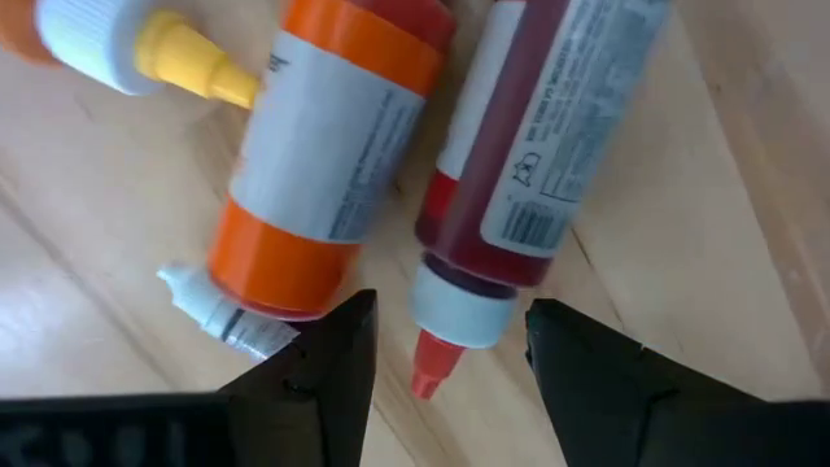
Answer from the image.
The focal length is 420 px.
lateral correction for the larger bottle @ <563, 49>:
Right.
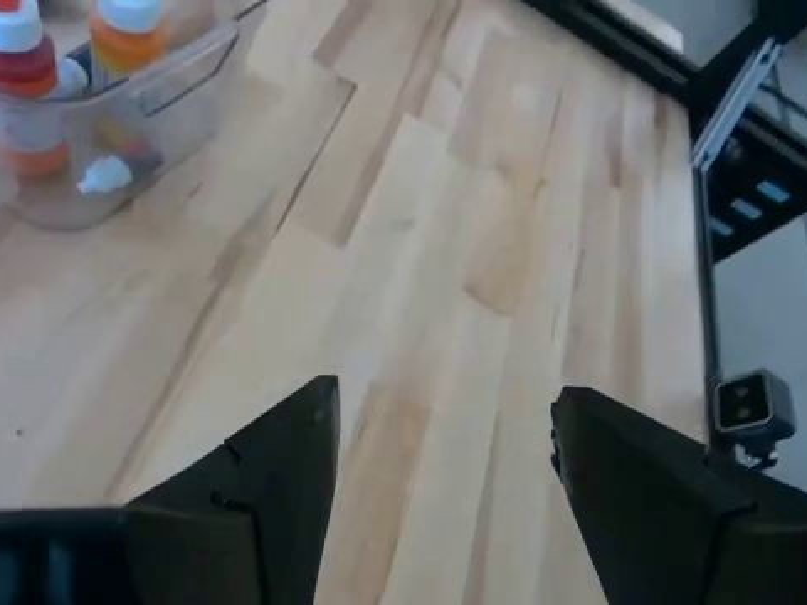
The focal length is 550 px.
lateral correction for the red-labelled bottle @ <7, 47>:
Left.
